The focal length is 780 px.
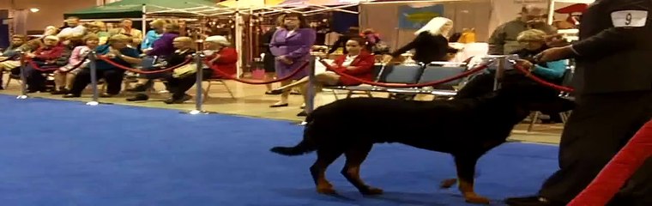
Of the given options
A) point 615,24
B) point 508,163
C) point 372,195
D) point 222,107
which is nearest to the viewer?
point 615,24

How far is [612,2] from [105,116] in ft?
21.7

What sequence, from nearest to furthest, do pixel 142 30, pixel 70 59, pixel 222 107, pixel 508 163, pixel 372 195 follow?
pixel 372 195 < pixel 508 163 < pixel 222 107 < pixel 70 59 < pixel 142 30

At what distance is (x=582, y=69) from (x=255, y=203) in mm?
1838

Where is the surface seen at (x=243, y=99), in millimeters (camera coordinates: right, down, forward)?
(-1216, -44, 11391)

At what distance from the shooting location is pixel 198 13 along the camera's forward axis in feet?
52.5

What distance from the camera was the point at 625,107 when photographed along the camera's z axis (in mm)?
3531

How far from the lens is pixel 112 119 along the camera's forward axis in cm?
845

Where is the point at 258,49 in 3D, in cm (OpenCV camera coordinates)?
(-150, -120, 1731)

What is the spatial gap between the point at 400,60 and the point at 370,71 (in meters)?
1.57

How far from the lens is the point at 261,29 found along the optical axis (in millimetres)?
17219

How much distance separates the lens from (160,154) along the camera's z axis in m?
5.93

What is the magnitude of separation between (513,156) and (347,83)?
288 cm

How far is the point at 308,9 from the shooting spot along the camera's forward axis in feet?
50.2

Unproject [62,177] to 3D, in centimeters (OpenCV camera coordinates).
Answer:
(-168, 47, 493)

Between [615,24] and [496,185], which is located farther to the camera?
[496,185]

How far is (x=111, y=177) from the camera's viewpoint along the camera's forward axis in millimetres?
4945

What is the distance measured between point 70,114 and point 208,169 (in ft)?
14.3

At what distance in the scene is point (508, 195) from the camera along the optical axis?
4.55 meters

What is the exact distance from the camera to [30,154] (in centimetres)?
587

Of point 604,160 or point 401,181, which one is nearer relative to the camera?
point 604,160

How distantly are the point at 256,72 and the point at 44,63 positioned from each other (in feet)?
15.3

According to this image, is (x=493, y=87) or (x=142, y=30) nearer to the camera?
(x=493, y=87)
